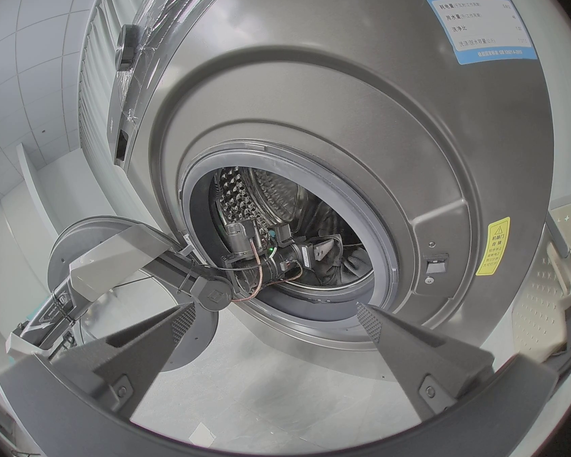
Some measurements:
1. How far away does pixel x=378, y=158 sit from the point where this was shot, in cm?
10 centimetres
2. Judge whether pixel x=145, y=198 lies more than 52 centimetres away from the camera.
No
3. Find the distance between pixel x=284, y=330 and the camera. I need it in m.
0.37 metres
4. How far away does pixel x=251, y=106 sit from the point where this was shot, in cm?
11 centimetres
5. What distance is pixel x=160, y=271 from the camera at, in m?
0.21 metres
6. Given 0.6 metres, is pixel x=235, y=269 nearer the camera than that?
Yes
